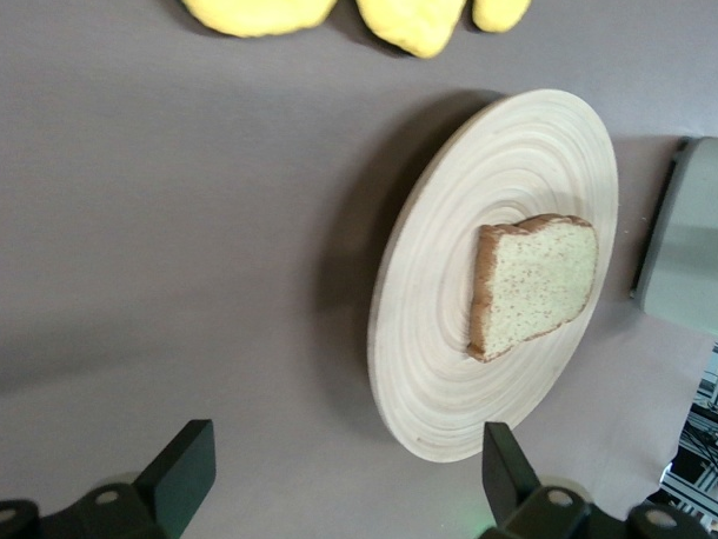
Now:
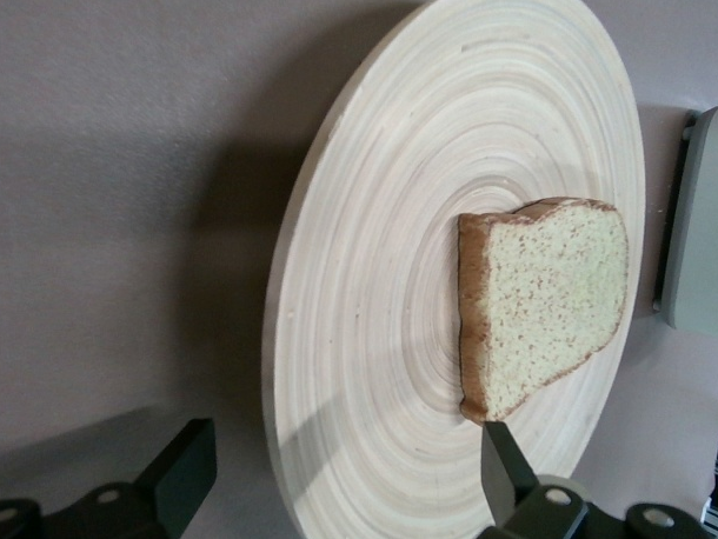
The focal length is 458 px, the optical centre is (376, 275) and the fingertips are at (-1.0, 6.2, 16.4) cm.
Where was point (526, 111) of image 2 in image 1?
[534, 159]
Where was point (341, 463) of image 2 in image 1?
[398, 367]
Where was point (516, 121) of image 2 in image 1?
[526, 166]
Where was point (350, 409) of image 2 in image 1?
[404, 339]
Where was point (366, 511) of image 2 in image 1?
[406, 397]
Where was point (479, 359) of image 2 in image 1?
[483, 318]
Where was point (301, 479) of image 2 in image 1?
[380, 369]
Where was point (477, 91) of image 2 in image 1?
[502, 152]
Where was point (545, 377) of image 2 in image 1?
[526, 335]
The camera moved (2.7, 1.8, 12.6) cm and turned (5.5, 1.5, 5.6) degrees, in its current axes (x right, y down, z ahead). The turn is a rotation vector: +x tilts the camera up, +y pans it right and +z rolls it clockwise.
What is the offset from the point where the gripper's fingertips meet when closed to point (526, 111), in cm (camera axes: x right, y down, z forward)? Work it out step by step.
Same point in image 1: (534, 159)
Lens distortion: small
With the camera's turn undone = (534, 159) rotated by (-5.5, -1.5, -5.6) degrees = (508, 192)
Parallax in y = 192 − 111 = 81 px
Pixels from centre = 192 − 275 = -83 px
Depth = (focal length × move down − pixels from centre × move ahead) ÷ parallax = (458 × 1.8 − (-83) × 12.6) ÷ 81 = (824.4 − (-1045.8)) ÷ 81 = 1870.2 ÷ 81 = 23.1 cm
Right of the camera = (x − centre x) × depth ÷ focal length = (526 − 376) × 23.1 ÷ 458 = 7.6 cm
Down from the camera = (y − centre y) × depth ÷ focal length = (111 − 275) × 23.1 ÷ 458 = -8.3 cm
From the fingertips = (right, down, depth) − fingertips = (7.6, -8.3, 23.1) − (-1.0, 6.2, 16.4) = (8.6, -14.5, 6.7) cm
Would the fingertips close on that exact spot? no
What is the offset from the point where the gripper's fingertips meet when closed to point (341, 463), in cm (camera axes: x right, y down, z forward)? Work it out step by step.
Same point in image 1: (398, 367)
Lens distortion: small
With the camera's turn undone = (398, 367) rotated by (-5.5, -1.5, -5.6) degrees = (398, 411)
Parallax in x = 398 − 341 = 57 px
Pixels from centre = 398 − 376 = 22 px
Depth = (focal length × move right − pixels from centre × move ahead) ÷ parallax = (458 × 2.7 − 22 × 12.6) ÷ 57 = (1236.6 − 277.2) ÷ 57 = 959.4 ÷ 57 = 16.8 cm
Right of the camera = (x − centre x) × depth ÷ focal length = (341 − 376) × 16.8 ÷ 458 = -1.3 cm
Down from the camera = (y − centre y) × depth ÷ focal length = (463 − 275) × 16.8 ÷ 458 = 6.9 cm
From the fingertips = (right, down, depth) − fingertips = (-1.3, 6.9, 16.8) − (-1.0, 6.2, 16.4) = (-0.3, 0.7, 0.4) cm
Would the fingertips close on that exact spot? yes
